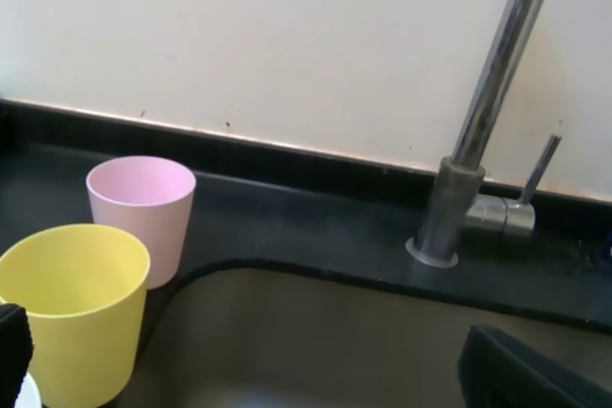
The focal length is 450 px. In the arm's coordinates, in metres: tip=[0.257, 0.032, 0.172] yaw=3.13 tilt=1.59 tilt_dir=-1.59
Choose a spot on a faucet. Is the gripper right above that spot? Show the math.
Faucet: at (493, 110)
Going straight down, the gripper lands: below the picture
Offset right in the picture: about 0.197 m
Offset up in the picture: about 0.275 m
Picture right, in the arm's axes = (cos(yaw), sin(yaw)) = (cos(3.13), sin(3.13)) = (-1.000, 0.012)
Picture up, in the arm's axes = (-sin(yaw), cos(yaw)) = (-0.012, -1.000)
Move = offset right * picture right + offset up * picture up = 0.197 * (-1.000, 0.012) + 0.275 * (-0.012, -1.000) = (-0.200, -0.273) m
New position = tip + move = (0.257, 0.032) + (-0.200, -0.273) = (0.057, -0.241) m
Distance to move = sqrt((-0.200)^2 + (-0.273)^2) = 0.338 m
Lined up (within 0.02 m)? 0.338 >= 0.02, so no
